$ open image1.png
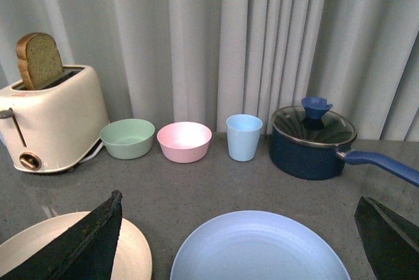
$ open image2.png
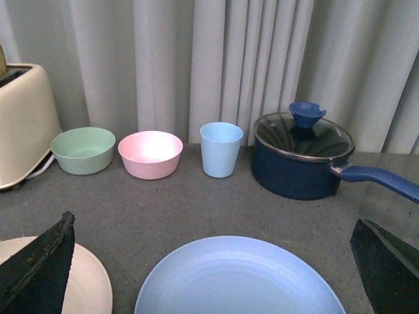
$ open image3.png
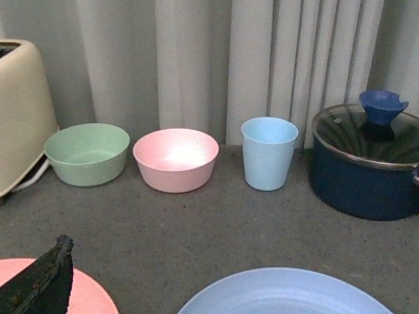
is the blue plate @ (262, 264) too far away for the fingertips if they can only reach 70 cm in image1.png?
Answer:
no
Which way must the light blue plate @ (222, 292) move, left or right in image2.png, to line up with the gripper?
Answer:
left
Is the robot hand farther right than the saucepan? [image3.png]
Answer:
no
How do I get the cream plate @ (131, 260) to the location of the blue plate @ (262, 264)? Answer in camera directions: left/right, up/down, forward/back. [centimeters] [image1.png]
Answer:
17.7 to the right, 1.1 down and 1.3 forward
